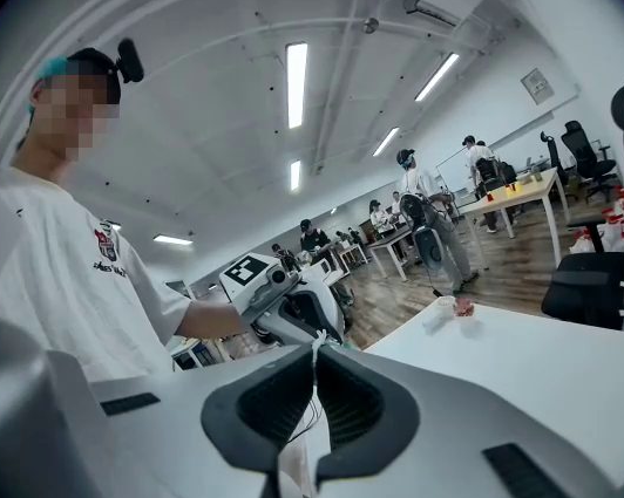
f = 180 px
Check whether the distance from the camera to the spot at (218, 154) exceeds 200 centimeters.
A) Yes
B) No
A
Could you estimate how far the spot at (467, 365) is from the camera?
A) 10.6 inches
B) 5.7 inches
A
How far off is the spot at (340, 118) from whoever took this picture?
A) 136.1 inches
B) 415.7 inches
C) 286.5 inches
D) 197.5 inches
A
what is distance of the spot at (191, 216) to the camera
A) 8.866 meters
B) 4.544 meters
B
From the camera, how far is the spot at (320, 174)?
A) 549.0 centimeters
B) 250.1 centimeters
A
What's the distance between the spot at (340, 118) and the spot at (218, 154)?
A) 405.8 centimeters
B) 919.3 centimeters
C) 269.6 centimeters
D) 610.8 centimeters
C
